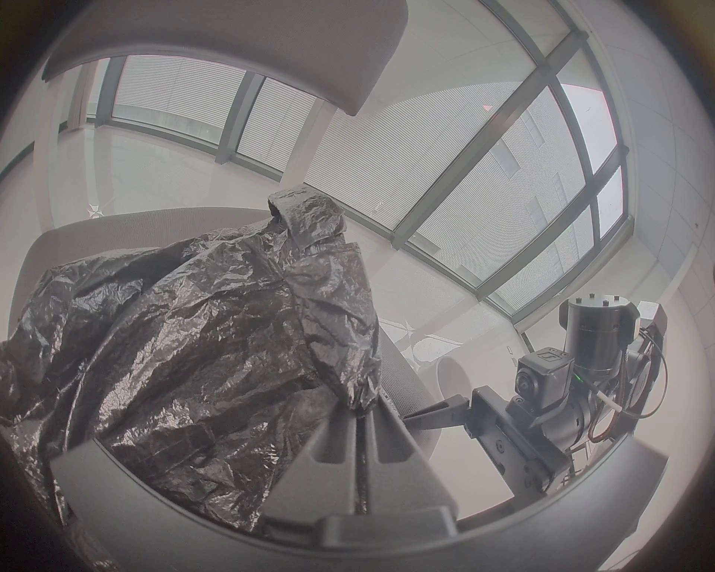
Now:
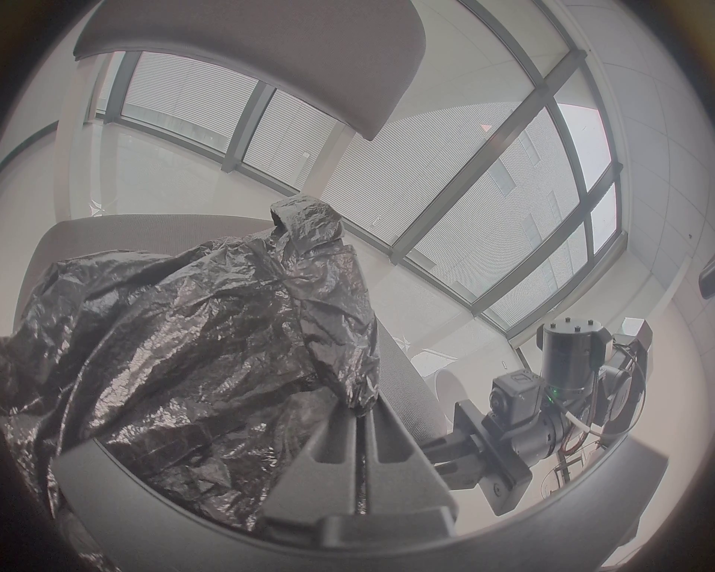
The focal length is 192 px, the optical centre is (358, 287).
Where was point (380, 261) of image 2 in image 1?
[381, 247]
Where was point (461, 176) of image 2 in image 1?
[463, 157]
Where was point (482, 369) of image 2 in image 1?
[487, 354]
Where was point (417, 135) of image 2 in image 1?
[416, 116]
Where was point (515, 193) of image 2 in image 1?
[519, 174]
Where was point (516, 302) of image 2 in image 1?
[521, 286]
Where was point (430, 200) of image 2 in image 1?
[432, 183]
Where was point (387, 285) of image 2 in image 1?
[390, 271]
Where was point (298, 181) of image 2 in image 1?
[294, 168]
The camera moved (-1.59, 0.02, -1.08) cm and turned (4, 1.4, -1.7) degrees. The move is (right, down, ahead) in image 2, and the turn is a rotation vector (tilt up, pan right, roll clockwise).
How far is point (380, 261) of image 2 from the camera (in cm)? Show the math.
Same point in image 1: (381, 247)
Lens distortion: small
Without the rotation = (381, 247) rotated by (-4, -1.4, 1.7) degrees = (377, 262)
Disparity in x = 377 - 380 = -3 px, too small to triangulate
Depth ≈ 144.2 cm
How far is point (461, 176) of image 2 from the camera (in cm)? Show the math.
Same point in image 1: (463, 157)
Lens distortion: too large to triangulate
Depth ≈ 116.1 cm
